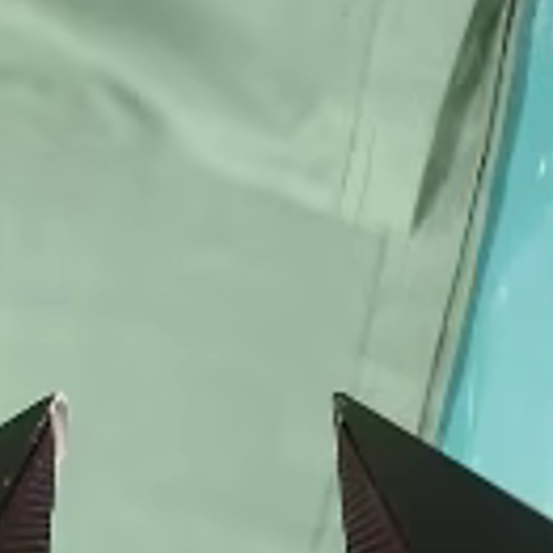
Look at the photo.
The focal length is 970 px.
Query: Less than 6 inches from the camera: is that where the spot at pixel (487, 293) is?
Result: nope
Query: So how much further back is the spot at pixel (352, 344) than the spot at pixel (394, 525), then?
Result: About 7.9 inches.
Query: Please compute the straight-line distance between the spot at pixel (175, 31) and the spot at pixel (352, 344).
Result: 4.7 inches or so.
Query: Camera distance of the spot at pixel (301, 428)?
Result: The depth is 13.7 inches.
Query: Would you say the spot at pixel (306, 175) lies more than 8 inches from where the camera is?
Result: yep
Query: Taking 5 inches as the threshold, is the spot at pixel (550, 263) beyond it from the camera?
Result: yep
Query: Let me know the depth of the spot at pixel (175, 31).
Result: Estimated at 11.9 inches.
Query: Estimate the true distance between the spot at pixel (550, 263) and the spot at pixel (394, 525).
Result: approx 7.8 inches
